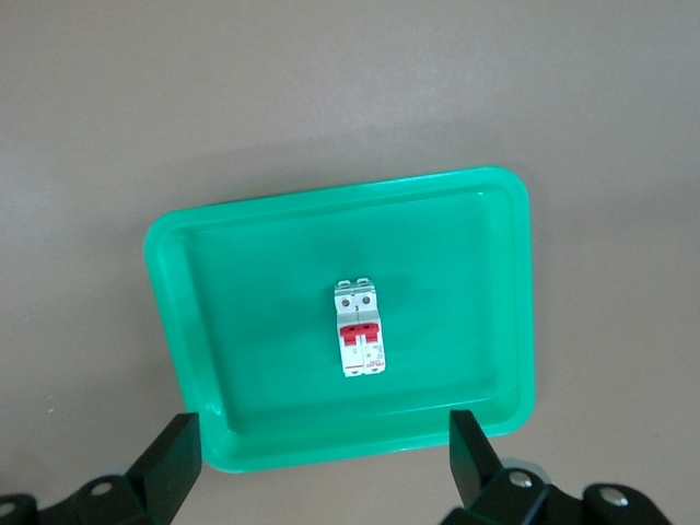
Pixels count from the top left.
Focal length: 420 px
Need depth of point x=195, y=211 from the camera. Approximately 35 cm
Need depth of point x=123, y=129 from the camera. Approximately 35 cm
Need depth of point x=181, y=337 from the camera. Approximately 38 cm
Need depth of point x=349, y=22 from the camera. Approximately 34 cm
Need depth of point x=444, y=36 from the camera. Approximately 34 cm
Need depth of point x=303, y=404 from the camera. Approximately 43 cm
